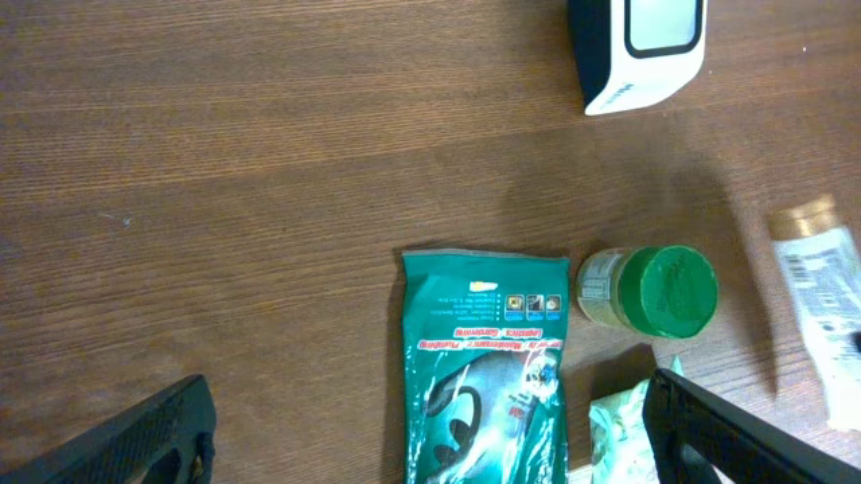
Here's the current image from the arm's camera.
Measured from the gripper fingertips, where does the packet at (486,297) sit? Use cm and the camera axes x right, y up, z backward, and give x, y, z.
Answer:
(4.3, -0.9, -24.5)
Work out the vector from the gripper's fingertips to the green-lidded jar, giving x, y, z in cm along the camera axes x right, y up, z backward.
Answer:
(15.0, 0.3, -20.5)
